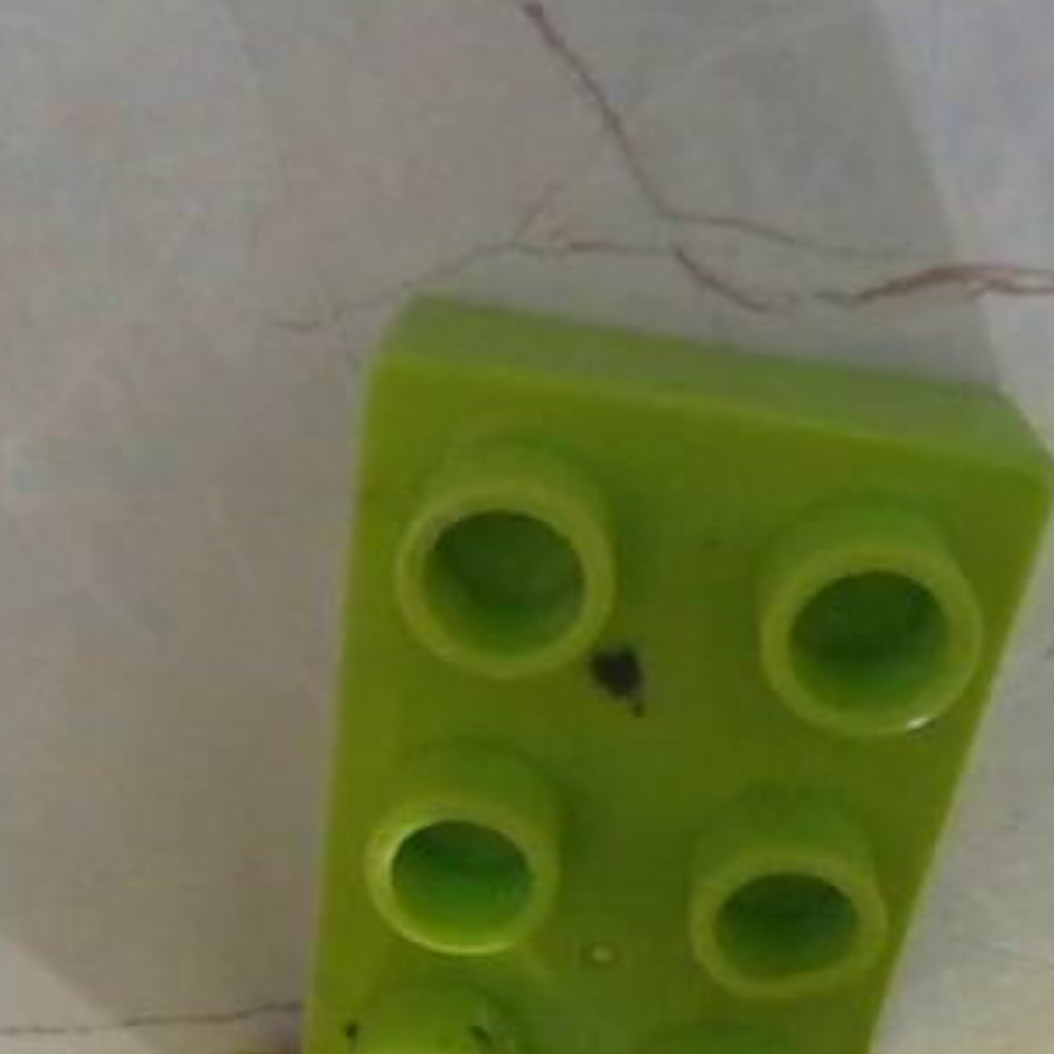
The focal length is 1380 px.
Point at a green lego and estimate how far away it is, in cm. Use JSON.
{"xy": [684, 597], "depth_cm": 6.3}
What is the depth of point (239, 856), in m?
0.085
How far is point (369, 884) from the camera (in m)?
0.072
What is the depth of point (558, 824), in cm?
6.8
